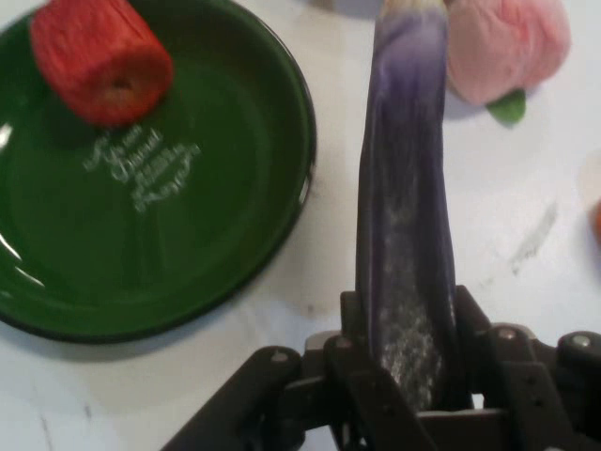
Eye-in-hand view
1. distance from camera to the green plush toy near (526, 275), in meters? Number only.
Green plush toy not visible
